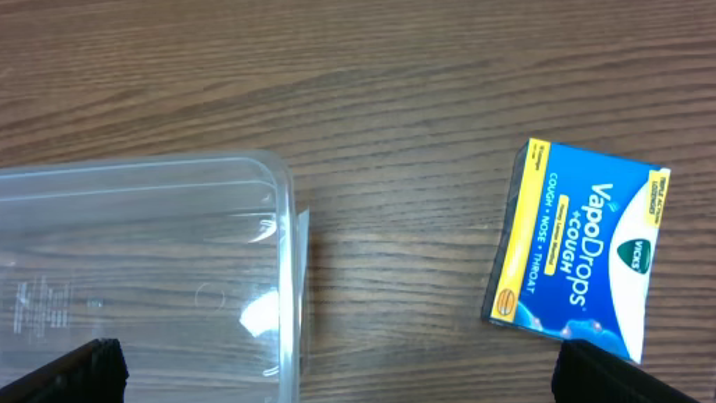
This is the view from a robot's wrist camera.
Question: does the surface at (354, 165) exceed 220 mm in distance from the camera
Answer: yes

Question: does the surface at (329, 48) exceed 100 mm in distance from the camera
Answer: yes

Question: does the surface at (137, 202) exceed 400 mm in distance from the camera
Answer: no

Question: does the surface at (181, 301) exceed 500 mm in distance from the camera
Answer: no

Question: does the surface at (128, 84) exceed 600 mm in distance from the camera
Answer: no

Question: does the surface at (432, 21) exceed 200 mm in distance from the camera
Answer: yes

